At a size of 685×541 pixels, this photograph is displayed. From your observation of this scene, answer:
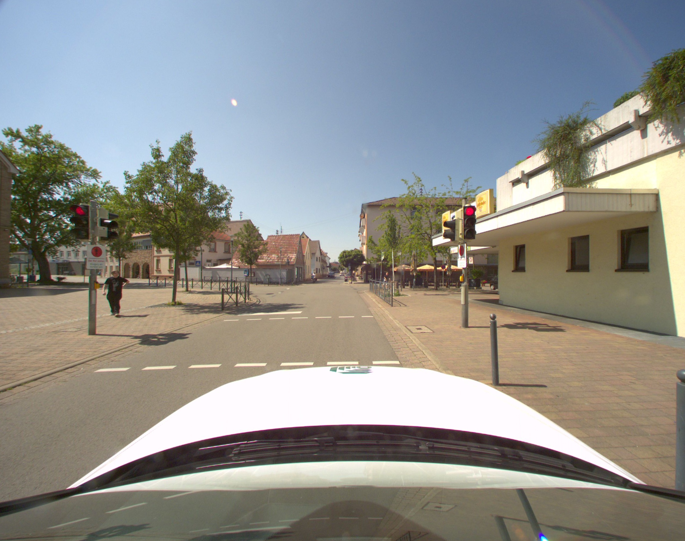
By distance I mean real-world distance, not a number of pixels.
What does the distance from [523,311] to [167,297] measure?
1913cm

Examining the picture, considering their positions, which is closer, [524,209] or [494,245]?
[524,209]

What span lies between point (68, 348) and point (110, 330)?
62.5 inches

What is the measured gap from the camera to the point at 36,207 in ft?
85.7

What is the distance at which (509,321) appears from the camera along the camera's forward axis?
6946mm

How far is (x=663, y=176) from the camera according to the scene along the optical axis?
5.43 meters

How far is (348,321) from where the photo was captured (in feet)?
25.0

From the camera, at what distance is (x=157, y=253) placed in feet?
139

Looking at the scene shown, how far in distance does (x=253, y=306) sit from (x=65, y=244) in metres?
30.3

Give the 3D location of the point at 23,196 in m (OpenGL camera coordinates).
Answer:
(-31.60, 6.96, -25.04)

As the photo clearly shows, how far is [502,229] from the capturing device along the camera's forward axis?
8.24m

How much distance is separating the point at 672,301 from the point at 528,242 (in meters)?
4.23

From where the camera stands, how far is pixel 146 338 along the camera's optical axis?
19.9 ft

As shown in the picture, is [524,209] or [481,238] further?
[481,238]

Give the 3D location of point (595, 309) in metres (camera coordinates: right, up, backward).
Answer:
(6.67, -1.08, -6.89)

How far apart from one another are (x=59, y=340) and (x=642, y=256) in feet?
44.2

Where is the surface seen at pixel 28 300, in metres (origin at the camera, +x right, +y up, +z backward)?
(-15.95, -1.57, -12.84)

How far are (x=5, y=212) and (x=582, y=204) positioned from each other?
121 feet

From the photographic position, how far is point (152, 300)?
14.3 metres

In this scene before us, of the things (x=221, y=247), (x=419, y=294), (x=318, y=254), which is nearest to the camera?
(x=419, y=294)

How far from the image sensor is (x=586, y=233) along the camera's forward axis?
711 centimetres

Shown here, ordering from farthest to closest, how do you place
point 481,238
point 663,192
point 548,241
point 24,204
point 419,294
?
point 24,204 > point 419,294 > point 481,238 > point 548,241 > point 663,192

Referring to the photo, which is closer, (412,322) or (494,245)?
(412,322)
